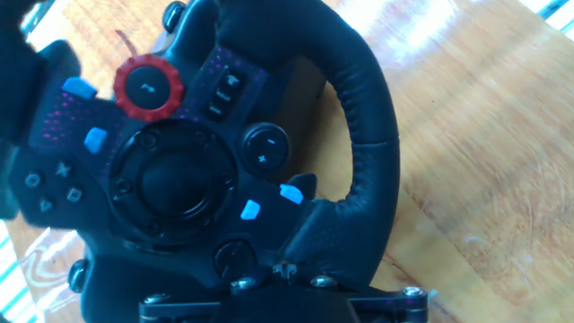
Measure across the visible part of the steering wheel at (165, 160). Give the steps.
True size ~ 21.7 cm
Endpoints: (9, 182), (397, 130)
Size in pixels = sqrt((397 - 9)**2 + (182 - 130)**2) = 391 px
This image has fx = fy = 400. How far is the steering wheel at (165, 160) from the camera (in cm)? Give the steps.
Distance = focal length * true size / size in pixels = 400 * 21.7 / 391 = 22.2 cm
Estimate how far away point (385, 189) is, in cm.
25.3
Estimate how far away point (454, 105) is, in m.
0.331
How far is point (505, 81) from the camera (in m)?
0.318
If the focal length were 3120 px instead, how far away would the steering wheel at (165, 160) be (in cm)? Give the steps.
Distance = focal length * true size / size in pixels = 3120 * 21.7 / 391 = 173.2 cm
